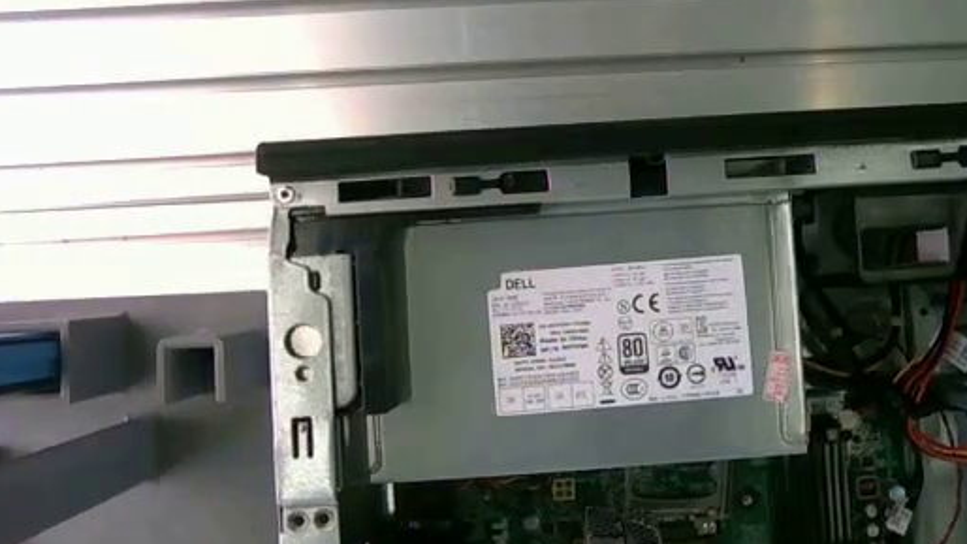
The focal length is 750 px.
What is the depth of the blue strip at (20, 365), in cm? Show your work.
Actual size ≈ 2.5 cm
Opposite edges: (19, 334), (22, 392)
Apparent size = √((22 - 19)² + (392 - 334)²) = 58 px
Depth = focal length · actual size / apparent size = 750 · 2.5 / 58 = 32.3 cm
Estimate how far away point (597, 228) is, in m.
0.223
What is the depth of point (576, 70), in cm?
38.4
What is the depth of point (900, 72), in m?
0.388
